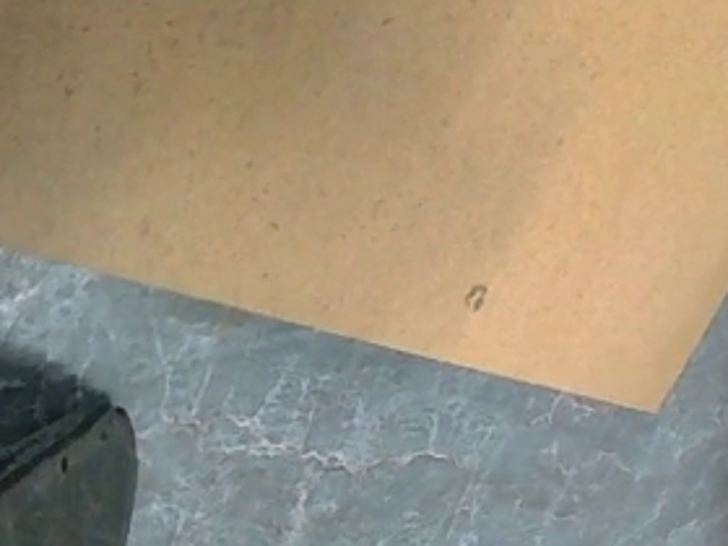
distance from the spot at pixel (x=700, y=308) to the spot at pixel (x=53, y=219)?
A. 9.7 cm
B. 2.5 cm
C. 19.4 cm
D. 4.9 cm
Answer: C.
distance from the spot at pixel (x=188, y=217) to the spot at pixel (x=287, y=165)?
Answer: 1.6 cm.
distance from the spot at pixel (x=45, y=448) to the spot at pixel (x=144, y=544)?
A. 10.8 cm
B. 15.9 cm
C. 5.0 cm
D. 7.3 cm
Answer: C.
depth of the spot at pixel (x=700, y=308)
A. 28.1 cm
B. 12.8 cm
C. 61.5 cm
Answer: A.
